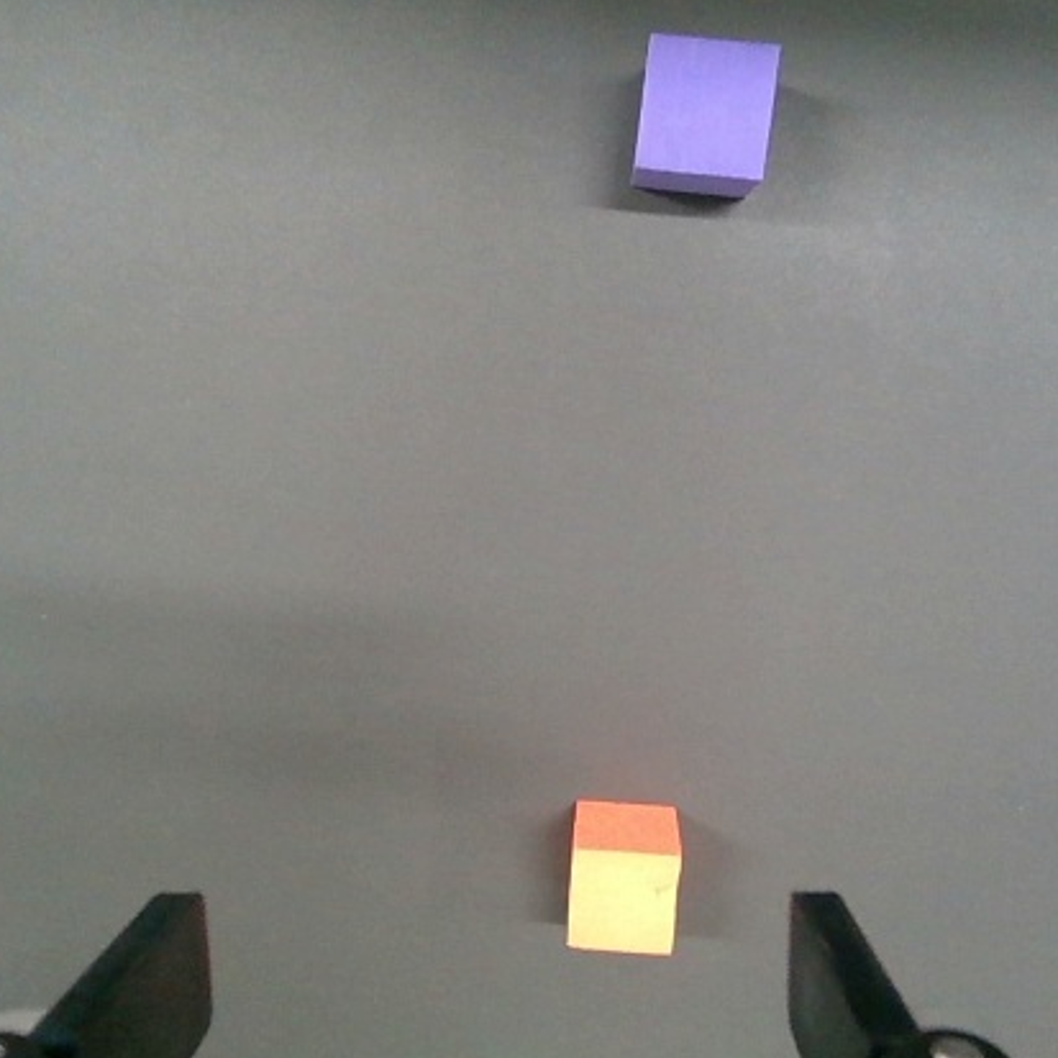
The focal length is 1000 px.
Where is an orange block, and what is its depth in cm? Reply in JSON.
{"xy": [626, 844], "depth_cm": 56.0}
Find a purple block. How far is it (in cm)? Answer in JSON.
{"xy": [710, 88], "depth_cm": 46.6}
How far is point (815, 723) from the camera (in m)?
0.585
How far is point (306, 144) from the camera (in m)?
0.533
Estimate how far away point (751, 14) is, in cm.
50.5
